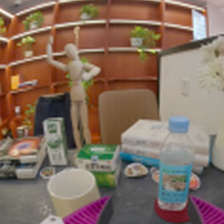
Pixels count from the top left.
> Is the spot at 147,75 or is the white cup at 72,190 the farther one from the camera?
the spot at 147,75
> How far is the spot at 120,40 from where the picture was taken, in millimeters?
~2270 millimeters
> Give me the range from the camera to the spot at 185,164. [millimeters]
~211 millimeters
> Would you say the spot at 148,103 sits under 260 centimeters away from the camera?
yes
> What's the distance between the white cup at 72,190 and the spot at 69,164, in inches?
~8 inches
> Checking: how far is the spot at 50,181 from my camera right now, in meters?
~0.24 meters
